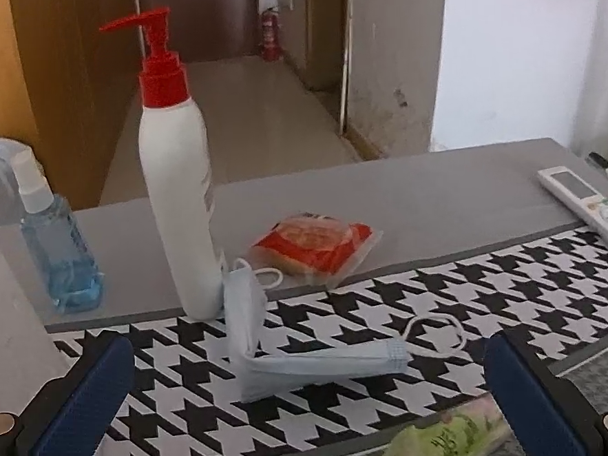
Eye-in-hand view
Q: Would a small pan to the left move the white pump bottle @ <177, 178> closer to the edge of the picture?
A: no
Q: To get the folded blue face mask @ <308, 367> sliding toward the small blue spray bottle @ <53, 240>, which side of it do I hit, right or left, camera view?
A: right
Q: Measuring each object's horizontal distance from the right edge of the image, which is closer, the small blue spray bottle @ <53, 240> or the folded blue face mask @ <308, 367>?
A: the folded blue face mask
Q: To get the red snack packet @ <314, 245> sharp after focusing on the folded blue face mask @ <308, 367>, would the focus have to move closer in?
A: no
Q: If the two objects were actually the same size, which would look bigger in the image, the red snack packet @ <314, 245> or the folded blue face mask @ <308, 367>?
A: the folded blue face mask
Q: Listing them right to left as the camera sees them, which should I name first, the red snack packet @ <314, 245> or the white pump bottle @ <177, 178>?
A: the red snack packet
